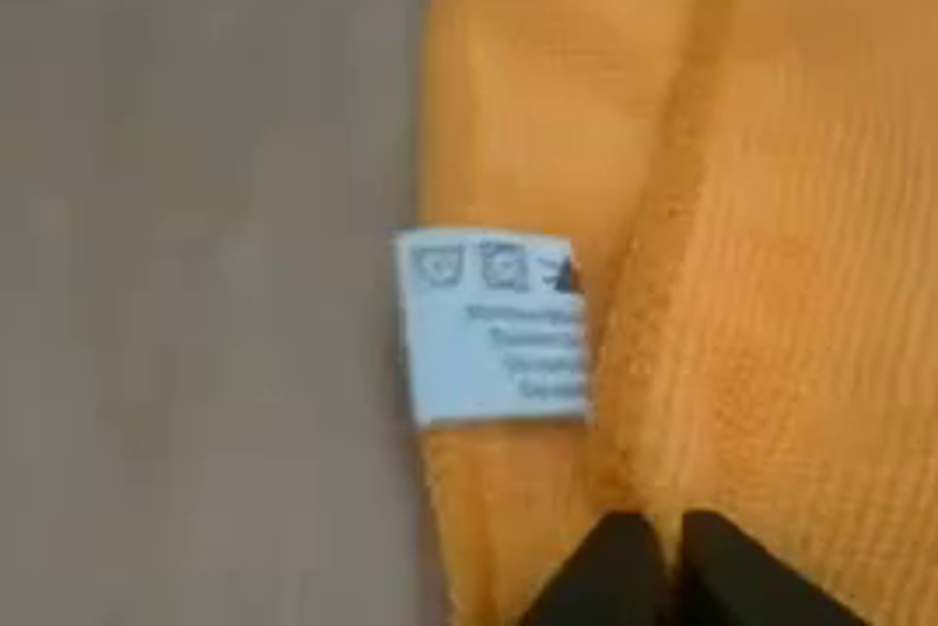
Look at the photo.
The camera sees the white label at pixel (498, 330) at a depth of 11.6 cm.
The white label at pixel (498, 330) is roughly 2.0 cm across.
